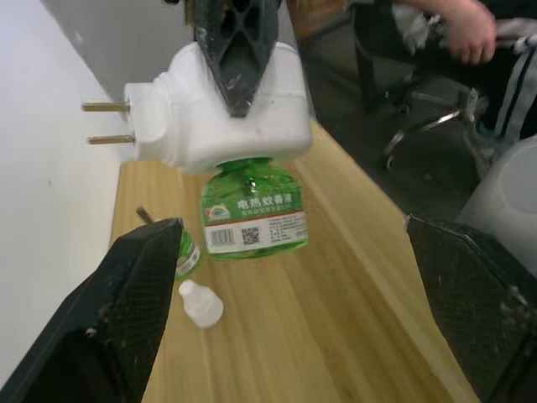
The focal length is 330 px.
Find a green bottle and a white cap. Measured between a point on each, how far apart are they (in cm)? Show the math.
Green bottle: pixel (252, 207), depth ≈ 11.2 cm
White cap: pixel (204, 306), depth ≈ 23.8 cm
Offset in the image plane ≈ 8.4 cm
Depth offset = 23.8 - 11.2 = 12.6 cm
Distance = √(offset in the image plane² + depth offset²) = √(8.4² + 12.6²) = 15.1 cm
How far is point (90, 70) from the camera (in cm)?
55.6
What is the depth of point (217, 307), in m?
0.25
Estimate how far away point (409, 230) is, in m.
0.10
